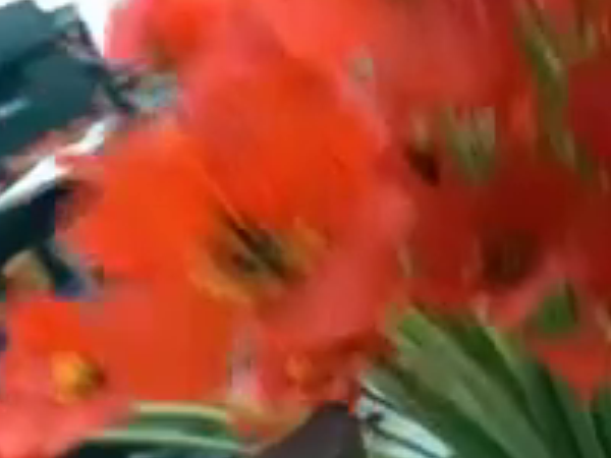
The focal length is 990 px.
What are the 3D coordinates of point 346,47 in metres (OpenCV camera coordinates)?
(0.005, -0.022, 0.120)

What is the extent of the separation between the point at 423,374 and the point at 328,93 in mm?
74

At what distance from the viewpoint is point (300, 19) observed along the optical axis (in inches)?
4.81

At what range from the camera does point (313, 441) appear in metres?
0.096

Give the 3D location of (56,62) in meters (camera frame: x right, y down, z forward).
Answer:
(-0.773, -0.532, 3.433)

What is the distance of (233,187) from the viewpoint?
121 millimetres

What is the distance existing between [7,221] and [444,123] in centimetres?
331.2

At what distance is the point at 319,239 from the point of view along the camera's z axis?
0.388ft

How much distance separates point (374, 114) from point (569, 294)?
3.4cm

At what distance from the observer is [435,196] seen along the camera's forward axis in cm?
11.8

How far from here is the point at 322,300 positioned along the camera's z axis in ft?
0.386

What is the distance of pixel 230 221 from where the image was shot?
0.122 meters

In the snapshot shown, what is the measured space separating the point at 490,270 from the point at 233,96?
0.122 feet

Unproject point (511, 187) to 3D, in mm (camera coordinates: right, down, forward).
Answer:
(26, -5, 122)

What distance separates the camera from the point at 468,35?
120 mm

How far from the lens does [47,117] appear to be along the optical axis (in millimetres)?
3413
